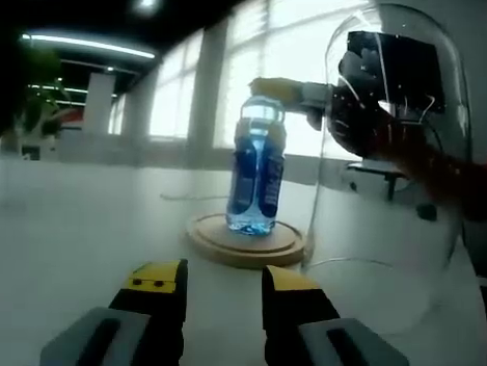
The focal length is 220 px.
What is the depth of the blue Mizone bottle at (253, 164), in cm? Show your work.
True size ≈ 6.3 cm
Edges: (234, 162), (282, 168)
Apparent size = √((282 - 234)² + (168 - 162)²) = 48 px
Distance from the camera = focal length · true size / apparent size = 220 · 6.3 / 48 = 28.9 cm
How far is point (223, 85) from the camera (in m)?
2.323
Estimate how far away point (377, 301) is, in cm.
15.5
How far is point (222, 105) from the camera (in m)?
2.340
